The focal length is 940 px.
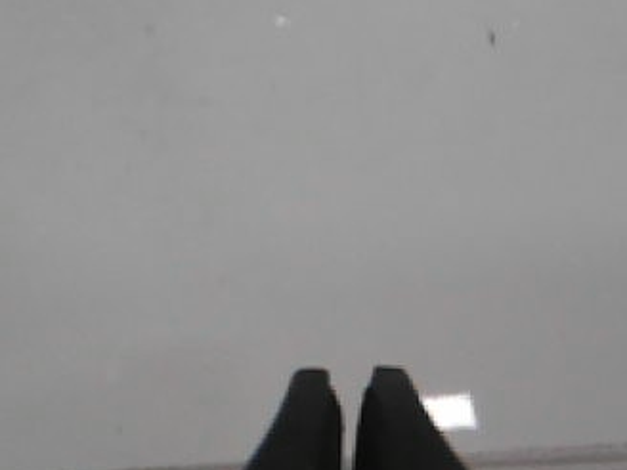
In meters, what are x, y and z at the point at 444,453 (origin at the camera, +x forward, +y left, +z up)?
(0.093, -0.013, -0.021)

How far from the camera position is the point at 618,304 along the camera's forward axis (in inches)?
7.88

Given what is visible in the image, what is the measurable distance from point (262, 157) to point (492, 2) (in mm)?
62

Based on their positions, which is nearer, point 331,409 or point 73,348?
point 331,409

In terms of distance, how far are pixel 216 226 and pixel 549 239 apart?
7.1 centimetres

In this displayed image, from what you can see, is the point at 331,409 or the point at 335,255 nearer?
the point at 331,409

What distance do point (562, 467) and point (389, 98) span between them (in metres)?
0.084

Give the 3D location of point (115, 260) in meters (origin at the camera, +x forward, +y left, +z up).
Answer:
(0.192, 0.040, -0.005)

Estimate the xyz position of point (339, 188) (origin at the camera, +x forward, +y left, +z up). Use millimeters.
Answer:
(198, -5, 10)

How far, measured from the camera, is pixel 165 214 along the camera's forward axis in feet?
0.636

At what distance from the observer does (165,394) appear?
190mm

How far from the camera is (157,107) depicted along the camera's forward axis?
0.643 ft

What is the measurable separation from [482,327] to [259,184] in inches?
2.18

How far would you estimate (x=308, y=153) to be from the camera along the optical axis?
0.198 metres

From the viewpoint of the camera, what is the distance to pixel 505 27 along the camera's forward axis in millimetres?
205

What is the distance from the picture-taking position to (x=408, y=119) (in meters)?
0.201

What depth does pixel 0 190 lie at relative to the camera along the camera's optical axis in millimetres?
191

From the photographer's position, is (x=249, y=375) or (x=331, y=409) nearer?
(x=331, y=409)

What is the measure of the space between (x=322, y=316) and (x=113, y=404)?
0.044m

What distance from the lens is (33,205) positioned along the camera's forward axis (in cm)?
19.2
